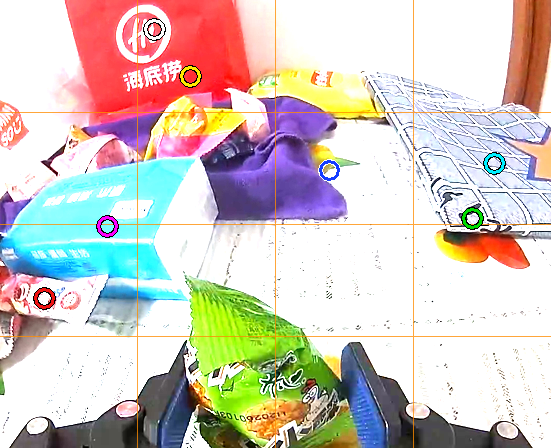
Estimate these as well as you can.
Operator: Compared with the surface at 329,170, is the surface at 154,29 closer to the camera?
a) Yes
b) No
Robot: b) No
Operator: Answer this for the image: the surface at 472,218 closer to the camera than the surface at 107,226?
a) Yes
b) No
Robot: b) No
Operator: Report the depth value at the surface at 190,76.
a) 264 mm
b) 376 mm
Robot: b) 376 mm
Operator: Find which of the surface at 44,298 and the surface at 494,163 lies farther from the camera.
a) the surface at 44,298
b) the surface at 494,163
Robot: b) the surface at 494,163
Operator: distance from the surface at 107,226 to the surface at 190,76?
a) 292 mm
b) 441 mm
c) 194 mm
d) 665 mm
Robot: a) 292 mm
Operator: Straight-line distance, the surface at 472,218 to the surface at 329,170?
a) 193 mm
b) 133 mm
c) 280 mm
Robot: b) 133 mm
